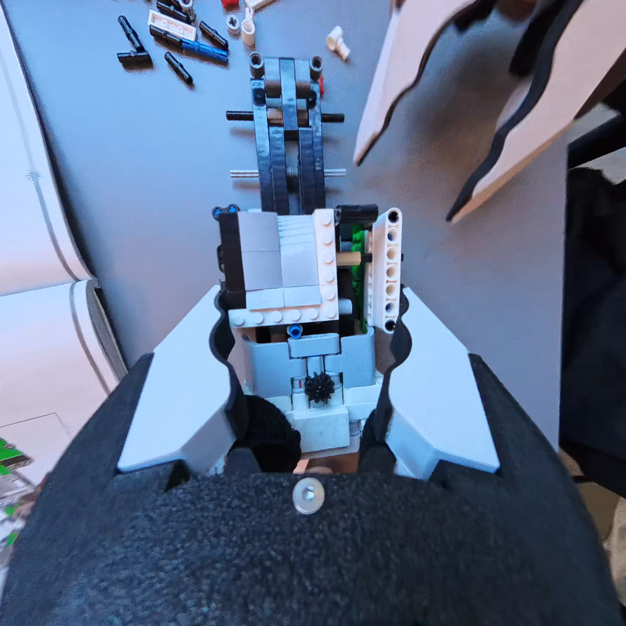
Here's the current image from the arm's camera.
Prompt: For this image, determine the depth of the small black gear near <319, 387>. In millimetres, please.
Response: The depth is 115mm.

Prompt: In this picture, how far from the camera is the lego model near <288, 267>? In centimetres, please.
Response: Approximately 11.5cm.

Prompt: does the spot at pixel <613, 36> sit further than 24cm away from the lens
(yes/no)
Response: No.

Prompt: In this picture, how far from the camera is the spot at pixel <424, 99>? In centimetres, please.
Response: Somewhere near 18.8cm.

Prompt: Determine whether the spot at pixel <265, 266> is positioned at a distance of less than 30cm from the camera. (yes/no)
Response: Yes.

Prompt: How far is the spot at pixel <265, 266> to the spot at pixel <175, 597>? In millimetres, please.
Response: Roughly 96mm in a straight line.

